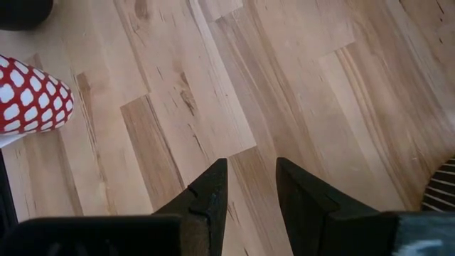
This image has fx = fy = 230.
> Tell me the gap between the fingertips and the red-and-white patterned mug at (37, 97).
It's 0.249m.
